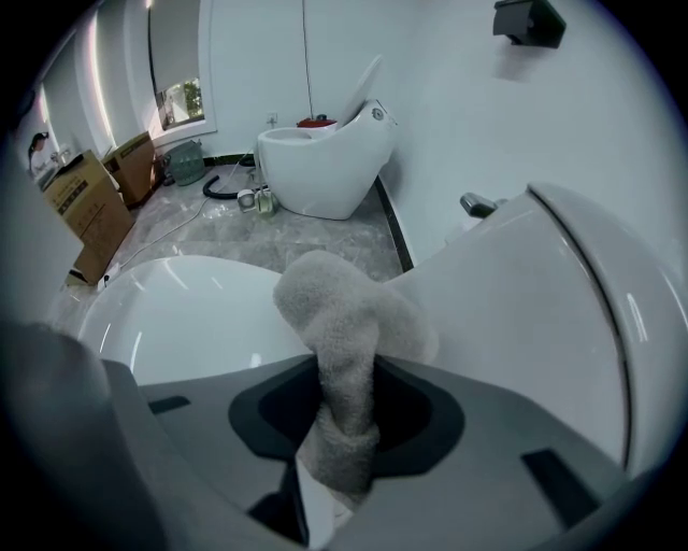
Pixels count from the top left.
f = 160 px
Input: Where in the image can you see the grey-beige terry cloth?
Output: (349, 324)
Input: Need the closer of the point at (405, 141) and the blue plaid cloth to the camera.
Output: can't see any blue plaid cloth
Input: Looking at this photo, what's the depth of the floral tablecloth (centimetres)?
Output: not in view
